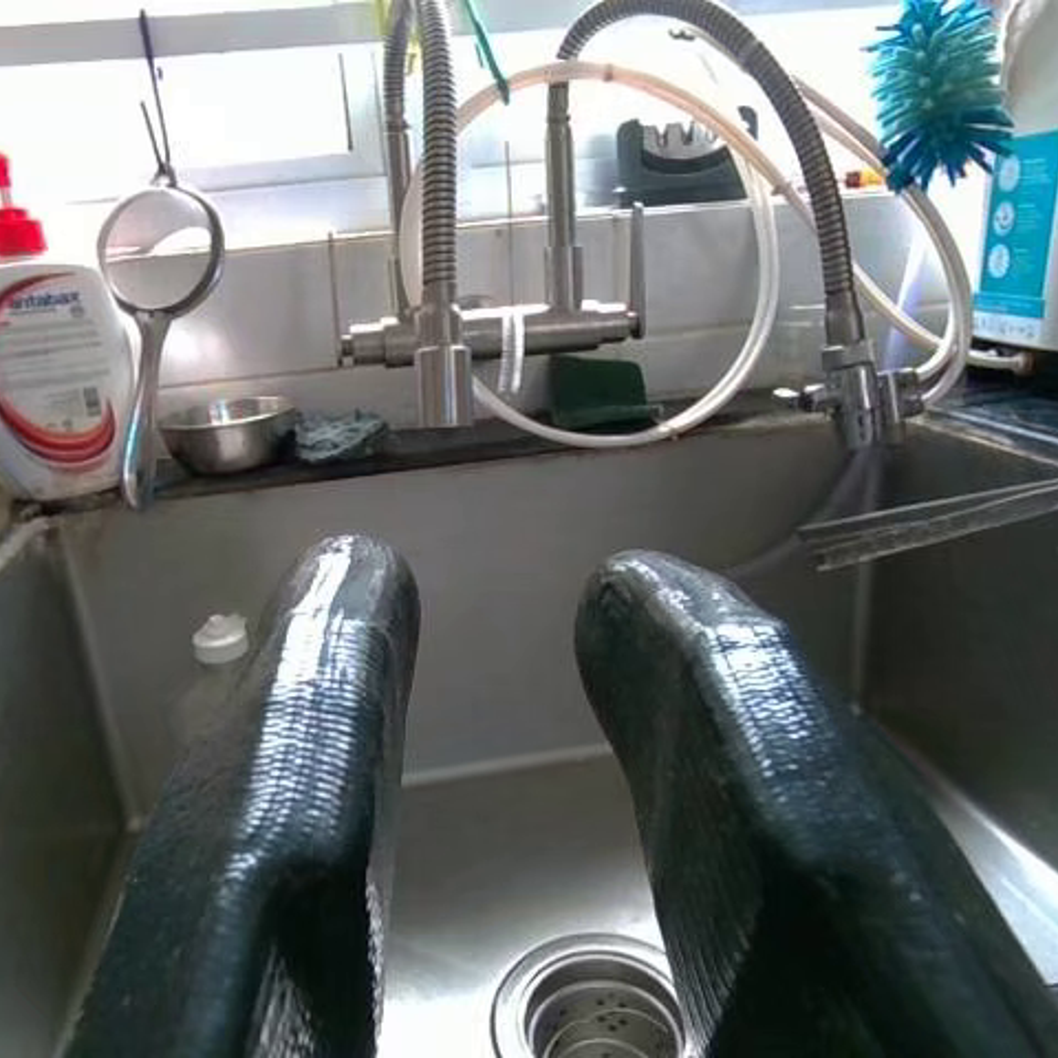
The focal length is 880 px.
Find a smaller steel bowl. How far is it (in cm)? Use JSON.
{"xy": [223, 435], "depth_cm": 51.2}
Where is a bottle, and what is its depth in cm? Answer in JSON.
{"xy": [36, 325], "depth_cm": 47.8}
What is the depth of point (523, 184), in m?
0.55
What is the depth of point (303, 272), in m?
0.55
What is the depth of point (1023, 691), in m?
0.47
